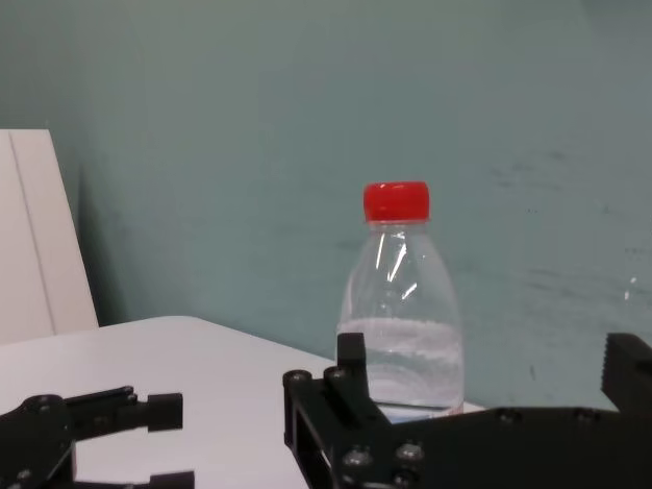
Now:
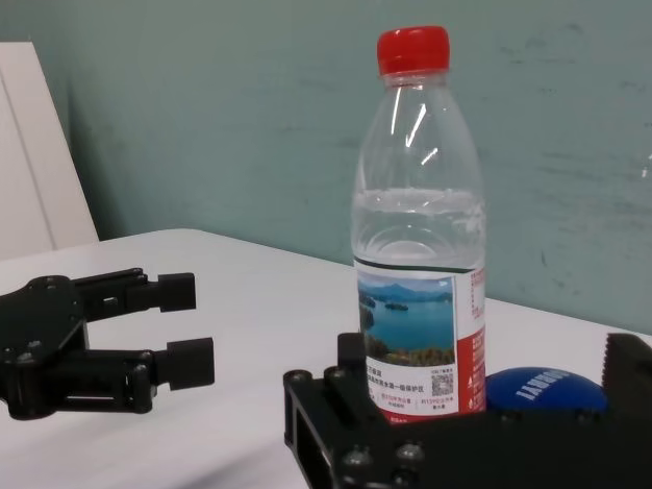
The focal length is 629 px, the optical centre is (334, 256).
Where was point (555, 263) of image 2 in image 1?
[543, 377]
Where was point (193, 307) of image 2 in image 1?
[179, 426]
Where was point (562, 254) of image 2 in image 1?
[550, 369]
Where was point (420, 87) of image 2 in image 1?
[401, 234]
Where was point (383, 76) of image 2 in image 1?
[368, 222]
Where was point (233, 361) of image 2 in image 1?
[220, 469]
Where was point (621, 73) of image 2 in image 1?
[602, 201]
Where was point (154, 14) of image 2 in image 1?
[168, 113]
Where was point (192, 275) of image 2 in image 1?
[180, 396]
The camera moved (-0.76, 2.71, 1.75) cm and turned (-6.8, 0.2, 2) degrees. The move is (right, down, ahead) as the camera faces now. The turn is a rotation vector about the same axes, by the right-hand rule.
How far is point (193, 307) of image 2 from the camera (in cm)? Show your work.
Match in image 1: (179, 426)
Lens distortion: small
Without the rotation = (179, 426) rotated by (6.8, -0.2, -2) degrees = (185, 353)
Shift in y = 353 - 307 = 46 px
Pixels from centre = 353 - 256 = 97 px
Depth = (focal length × move down - pixels from centre × move ahead) / shift = (629 × 2.71 - 97 × 1.75) / 46 = (1704.59 - 169.75) / 46 = 1534.84 / 46 = 33.4 cm
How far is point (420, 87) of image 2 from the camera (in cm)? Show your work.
Match in image 1: (401, 234)
Lens distortion: small
Without the rotation = (401, 234) rotated by (6.8, -0.2, -2) degrees = (397, 156)
Shift in y = 156 - 87 = 69 px
Pixels from centre = 156 - 256 = -100 px
Depth = (focal length × move down - pixels from centre × move ahead) / shift = (629 × 2.71 - (-100) × 1.75) / 69 = (1704.59 - (-175)) / 69 = 1879.59 / 69 = 27.2 cm
